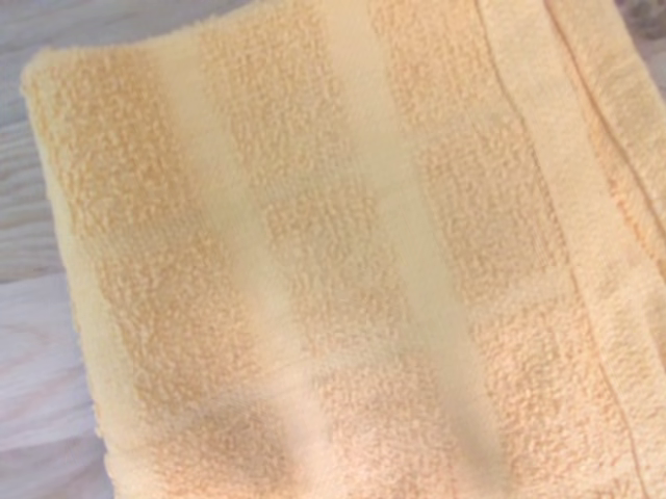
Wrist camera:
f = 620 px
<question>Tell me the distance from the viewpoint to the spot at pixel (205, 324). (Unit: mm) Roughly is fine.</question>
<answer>171 millimetres</answer>
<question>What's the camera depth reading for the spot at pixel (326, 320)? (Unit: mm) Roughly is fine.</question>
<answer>174 millimetres</answer>
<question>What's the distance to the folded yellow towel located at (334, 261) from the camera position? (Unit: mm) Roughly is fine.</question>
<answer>175 millimetres</answer>
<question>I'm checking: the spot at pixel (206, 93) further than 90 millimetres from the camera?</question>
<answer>Yes</answer>
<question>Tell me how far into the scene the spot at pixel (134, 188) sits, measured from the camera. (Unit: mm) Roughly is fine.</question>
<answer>168 millimetres</answer>
